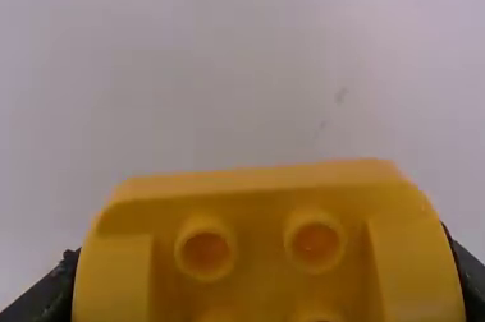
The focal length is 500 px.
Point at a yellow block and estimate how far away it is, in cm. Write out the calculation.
Position in the image: (303, 279)
Edge pixels: (77, 277), (457, 277)
Span in the image = 457 − 77 = 380 px
Physical span ≈ 5.6 cm
Distance from the camera = focal length × physical span / span in the image = 500 × 5.6 / 380 = 7.4 cm
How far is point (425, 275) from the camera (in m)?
0.07
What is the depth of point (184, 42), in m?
0.16
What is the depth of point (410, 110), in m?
0.16
